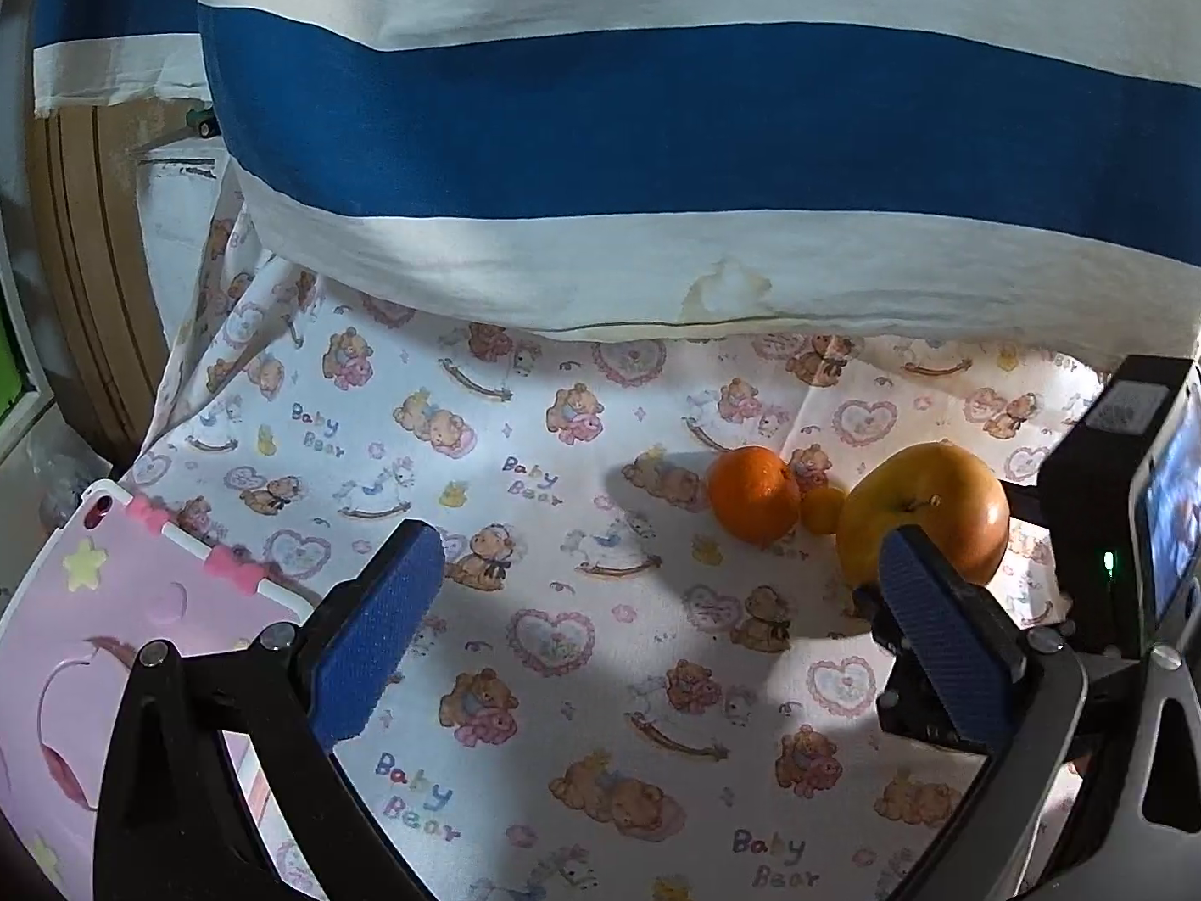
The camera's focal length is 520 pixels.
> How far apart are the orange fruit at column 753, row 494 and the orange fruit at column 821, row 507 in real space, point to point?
I get 5.3 centimeters.
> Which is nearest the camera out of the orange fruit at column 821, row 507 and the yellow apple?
The yellow apple is closest.
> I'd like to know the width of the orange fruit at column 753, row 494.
roughly 4.4 centimeters
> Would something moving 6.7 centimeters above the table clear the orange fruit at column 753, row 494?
Yes
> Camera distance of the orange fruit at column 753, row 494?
Somewhere near 24.1 centimeters.
